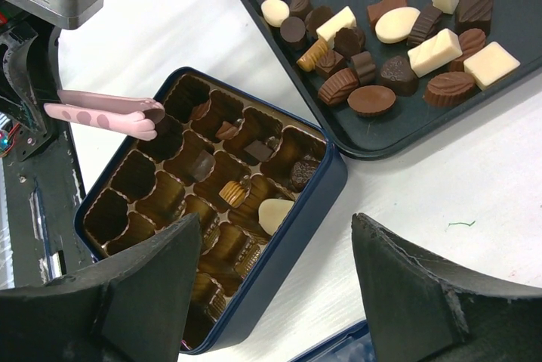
the black tray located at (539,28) side relative to gripper (left/right): right
the black tray range from camera: 251 mm
